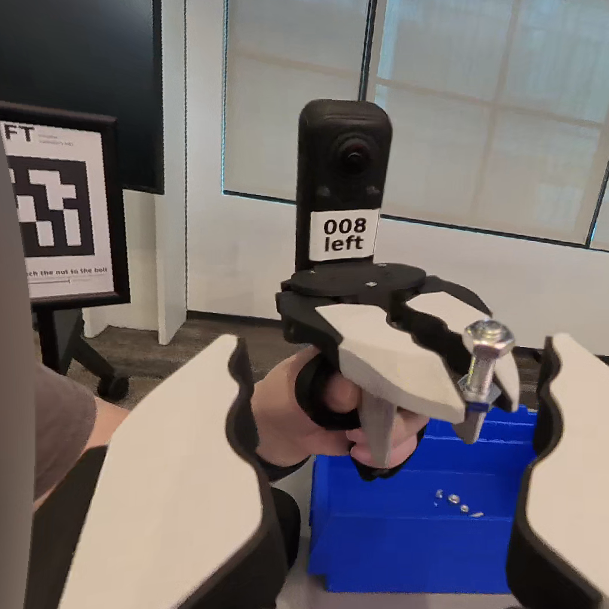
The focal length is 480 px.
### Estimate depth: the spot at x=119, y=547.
73 mm

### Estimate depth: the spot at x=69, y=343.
1593 mm

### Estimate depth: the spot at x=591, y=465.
72 mm

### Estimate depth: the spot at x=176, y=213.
2766 mm

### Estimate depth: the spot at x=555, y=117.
2711 mm

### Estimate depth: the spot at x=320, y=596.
409 mm

